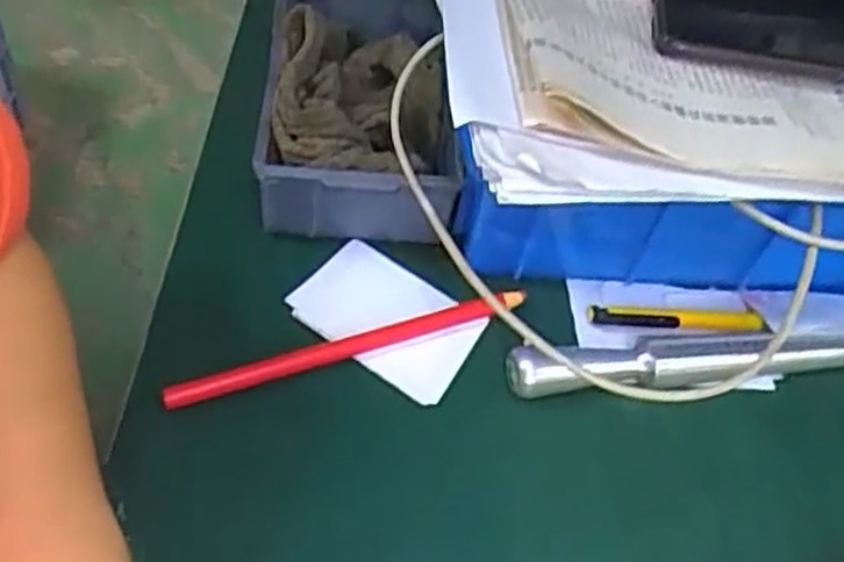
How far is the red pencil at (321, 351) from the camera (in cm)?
38.7
